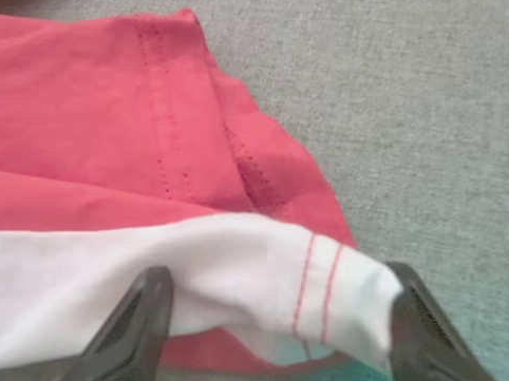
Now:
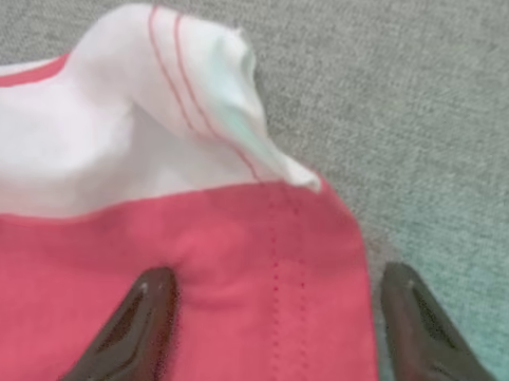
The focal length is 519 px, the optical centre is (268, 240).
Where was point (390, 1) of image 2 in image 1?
out of view
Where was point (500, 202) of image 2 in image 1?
out of view
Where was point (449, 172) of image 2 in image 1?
out of view
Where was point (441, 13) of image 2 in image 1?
out of view
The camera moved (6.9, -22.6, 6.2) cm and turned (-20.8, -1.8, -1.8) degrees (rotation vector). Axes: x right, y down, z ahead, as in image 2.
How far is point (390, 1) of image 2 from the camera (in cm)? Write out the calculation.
In image 1: out of view, so can't triangulate
Depth by eye ≈ 11.3 cm
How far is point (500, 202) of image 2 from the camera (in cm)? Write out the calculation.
In image 1: out of view, so can't triangulate
Depth by eye ≈ 9.5 cm
